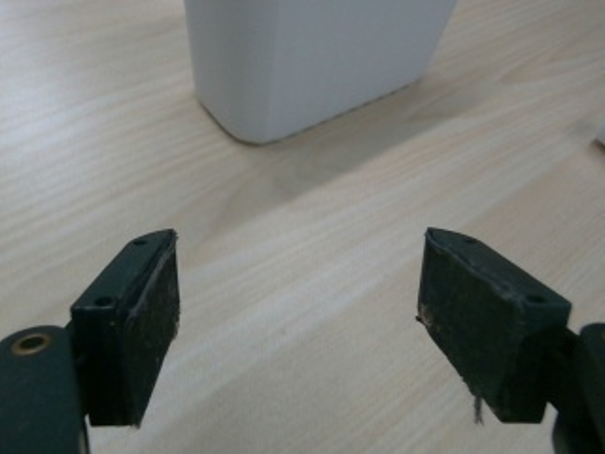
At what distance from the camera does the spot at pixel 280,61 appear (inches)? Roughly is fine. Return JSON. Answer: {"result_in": 7}
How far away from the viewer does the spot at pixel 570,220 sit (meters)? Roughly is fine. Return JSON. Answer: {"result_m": 0.22}
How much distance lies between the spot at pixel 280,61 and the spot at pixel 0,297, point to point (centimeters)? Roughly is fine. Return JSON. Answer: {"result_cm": 15}
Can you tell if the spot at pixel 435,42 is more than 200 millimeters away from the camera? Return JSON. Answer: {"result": true}
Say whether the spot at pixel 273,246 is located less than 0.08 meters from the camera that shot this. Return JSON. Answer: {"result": false}
